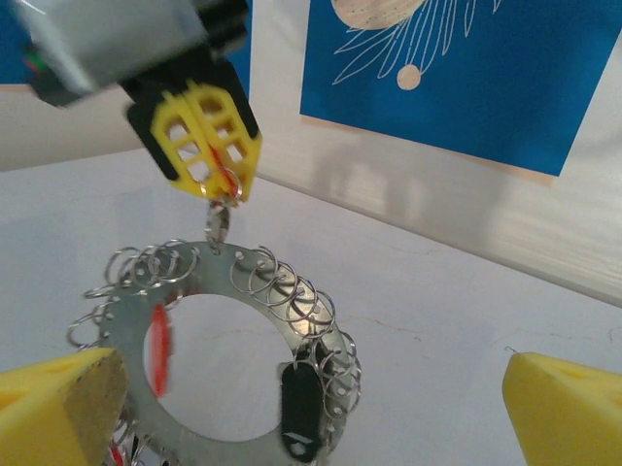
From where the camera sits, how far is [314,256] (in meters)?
0.493

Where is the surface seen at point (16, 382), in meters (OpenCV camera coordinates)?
(-0.057, 0.029, 0.073)

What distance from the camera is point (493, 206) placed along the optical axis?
1.786ft

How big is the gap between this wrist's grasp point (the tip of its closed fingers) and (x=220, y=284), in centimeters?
9.5

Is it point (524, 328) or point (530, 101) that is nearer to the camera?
point (524, 328)

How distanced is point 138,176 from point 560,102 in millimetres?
655

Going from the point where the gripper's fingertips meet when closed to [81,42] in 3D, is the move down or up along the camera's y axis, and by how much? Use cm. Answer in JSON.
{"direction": "up", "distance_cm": 8.4}

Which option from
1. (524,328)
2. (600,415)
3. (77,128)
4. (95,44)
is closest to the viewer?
(600,415)

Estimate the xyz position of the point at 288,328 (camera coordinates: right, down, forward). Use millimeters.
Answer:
(-9, 43, 172)

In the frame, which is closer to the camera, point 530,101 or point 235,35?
point 235,35

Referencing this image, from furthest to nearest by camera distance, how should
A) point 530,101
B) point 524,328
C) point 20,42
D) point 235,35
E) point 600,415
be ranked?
point 20,42
point 530,101
point 524,328
point 235,35
point 600,415

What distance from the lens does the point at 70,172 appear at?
2.194 ft

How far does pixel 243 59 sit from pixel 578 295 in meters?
0.663

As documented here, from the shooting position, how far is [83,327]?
339 mm

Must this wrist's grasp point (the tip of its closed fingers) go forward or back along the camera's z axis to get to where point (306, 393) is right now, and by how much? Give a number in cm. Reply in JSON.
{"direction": "forward", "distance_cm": 7.5}

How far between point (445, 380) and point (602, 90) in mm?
385

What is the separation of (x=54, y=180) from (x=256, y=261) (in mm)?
615

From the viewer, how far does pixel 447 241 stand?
598 millimetres

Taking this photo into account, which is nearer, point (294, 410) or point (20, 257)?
point (294, 410)

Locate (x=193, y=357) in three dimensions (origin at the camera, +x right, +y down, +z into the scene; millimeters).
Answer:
(-97, 106, 322)

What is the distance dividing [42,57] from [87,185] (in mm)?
552

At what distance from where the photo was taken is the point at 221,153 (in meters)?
0.179

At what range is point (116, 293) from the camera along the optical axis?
179 millimetres

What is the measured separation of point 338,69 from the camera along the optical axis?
61.6cm

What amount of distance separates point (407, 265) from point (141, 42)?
44.0cm

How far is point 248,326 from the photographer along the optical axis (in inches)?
14.30

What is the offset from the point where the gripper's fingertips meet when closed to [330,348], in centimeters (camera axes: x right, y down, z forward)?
(0.8, 1.7, 7.4)
